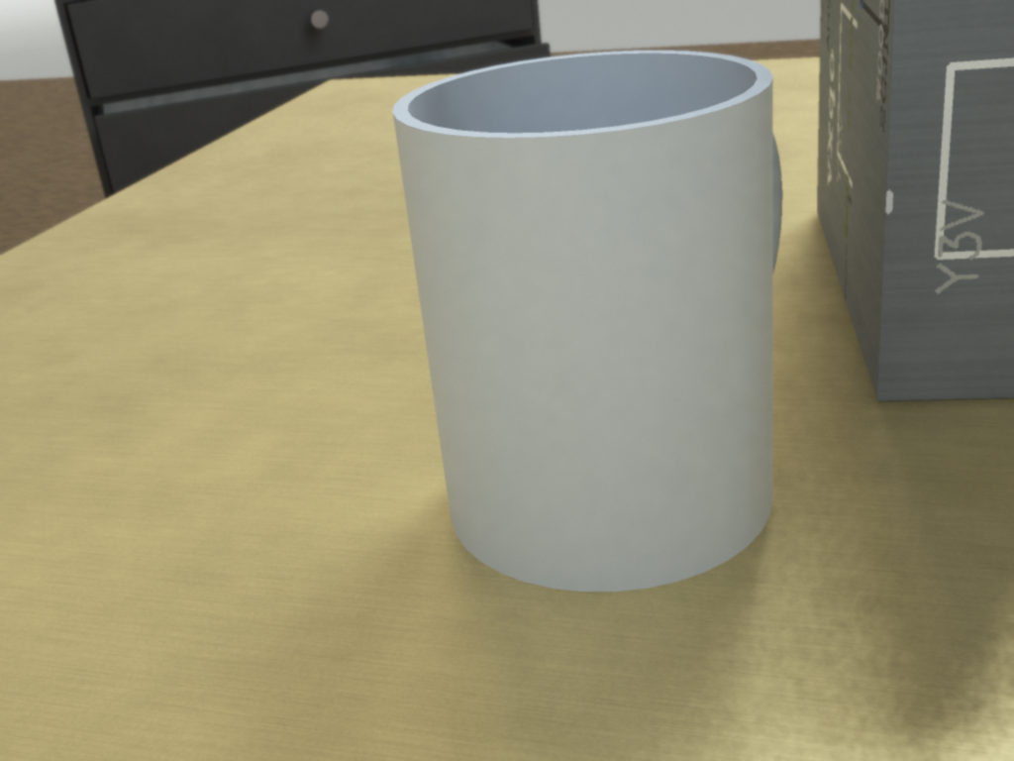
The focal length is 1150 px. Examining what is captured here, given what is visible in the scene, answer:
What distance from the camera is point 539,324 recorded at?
0.22 metres

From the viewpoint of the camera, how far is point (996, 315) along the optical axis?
0.29 meters

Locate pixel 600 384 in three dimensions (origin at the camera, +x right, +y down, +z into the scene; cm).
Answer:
(1.8, 0.1, 21.9)

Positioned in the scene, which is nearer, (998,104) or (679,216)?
(679,216)

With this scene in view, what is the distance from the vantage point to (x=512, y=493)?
0.779 ft

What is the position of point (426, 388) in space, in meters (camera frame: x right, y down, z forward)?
(-0.024, 0.002, 0.338)

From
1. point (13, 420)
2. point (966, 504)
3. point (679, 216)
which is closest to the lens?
point (679, 216)

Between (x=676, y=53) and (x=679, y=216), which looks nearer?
(x=679, y=216)

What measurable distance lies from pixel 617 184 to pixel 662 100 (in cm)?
6.9

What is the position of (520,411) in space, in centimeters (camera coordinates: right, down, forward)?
(0.3, 0.6, 22.7)

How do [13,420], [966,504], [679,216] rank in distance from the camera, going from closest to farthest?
[679,216], [966,504], [13,420]

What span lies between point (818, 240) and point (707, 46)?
14.278ft

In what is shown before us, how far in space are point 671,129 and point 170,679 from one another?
0.14m

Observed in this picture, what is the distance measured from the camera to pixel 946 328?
29.1 cm

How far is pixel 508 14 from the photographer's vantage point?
1733mm

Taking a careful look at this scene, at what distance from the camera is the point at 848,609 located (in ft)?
0.75

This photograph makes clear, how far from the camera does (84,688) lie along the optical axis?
9.03 inches

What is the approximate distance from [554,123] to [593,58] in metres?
0.02

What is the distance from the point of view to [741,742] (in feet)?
0.65

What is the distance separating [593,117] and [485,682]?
0.13 metres

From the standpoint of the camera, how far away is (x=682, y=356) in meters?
0.22

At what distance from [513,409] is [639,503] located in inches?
1.26
